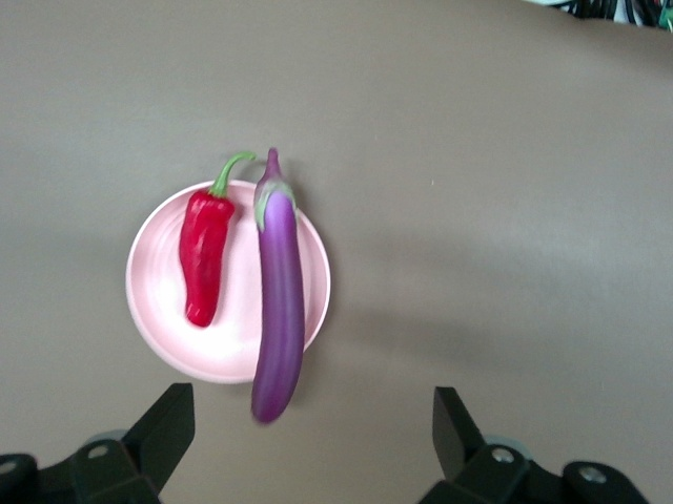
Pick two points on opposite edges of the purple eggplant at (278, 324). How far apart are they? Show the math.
Physical size ≈ 22.1 cm
Edge pixels: (277, 418), (281, 174)
Apparent size = √((281 − 277)² + (418 − 174)²) = 244 px
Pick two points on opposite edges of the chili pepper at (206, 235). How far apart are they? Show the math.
Physical size ≈ 15.3 cm
Edge pixels: (186, 317), (225, 165)
Apparent size = √((225 − 186)² + (317 − 165)²) = 157 px
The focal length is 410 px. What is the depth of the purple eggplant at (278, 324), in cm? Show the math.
Distance from the camera = focal length × physical size / apparent size = 410 × 22.1 / 244 = 37.1 cm
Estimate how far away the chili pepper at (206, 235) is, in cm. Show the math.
Distance from the camera = focal length × physical size / apparent size = 410 × 15.3 / 157 = 40.0 cm
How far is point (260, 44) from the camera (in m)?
0.400
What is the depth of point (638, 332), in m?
0.432
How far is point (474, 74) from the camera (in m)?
0.405
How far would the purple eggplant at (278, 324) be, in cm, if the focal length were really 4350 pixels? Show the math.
Distance from the camera = focal length × physical size / apparent size = 4350 × 22.1 / 244 = 394.0 cm
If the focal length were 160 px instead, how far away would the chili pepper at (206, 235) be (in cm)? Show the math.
Distance from the camera = focal length × physical size / apparent size = 160 × 15.3 / 157 = 15.6 cm
